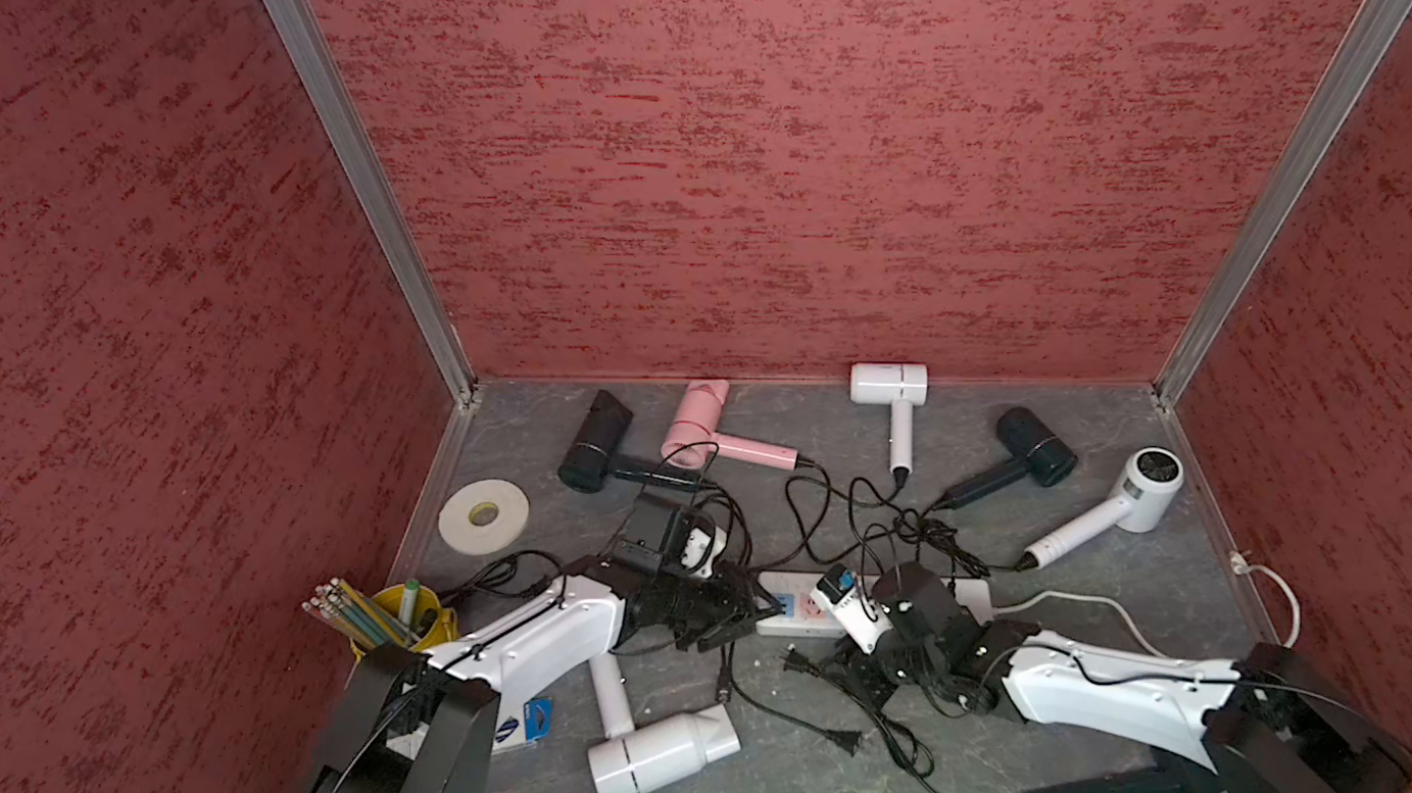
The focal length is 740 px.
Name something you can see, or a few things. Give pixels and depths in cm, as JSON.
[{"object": "white hair dryer front", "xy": [633, 760], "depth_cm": 78.8}, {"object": "black hair dryer", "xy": [590, 461], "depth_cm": 106.6}, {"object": "white tape roll", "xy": [483, 516], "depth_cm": 105.8}, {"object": "white square hair dryer", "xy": [902, 386], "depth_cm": 115.5}]
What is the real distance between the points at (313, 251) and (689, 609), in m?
0.626
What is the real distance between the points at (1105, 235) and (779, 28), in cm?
53.3
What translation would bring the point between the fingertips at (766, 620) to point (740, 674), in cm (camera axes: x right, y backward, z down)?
-3.3, -4.6, 7.7
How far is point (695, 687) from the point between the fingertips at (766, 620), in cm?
12.8
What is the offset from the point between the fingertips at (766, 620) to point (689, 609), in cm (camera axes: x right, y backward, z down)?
-7.7, 10.6, -3.4
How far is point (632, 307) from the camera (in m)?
1.149
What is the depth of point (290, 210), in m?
0.836
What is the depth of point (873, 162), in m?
0.952
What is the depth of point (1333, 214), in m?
0.908
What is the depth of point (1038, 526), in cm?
106.1
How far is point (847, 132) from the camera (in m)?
0.921
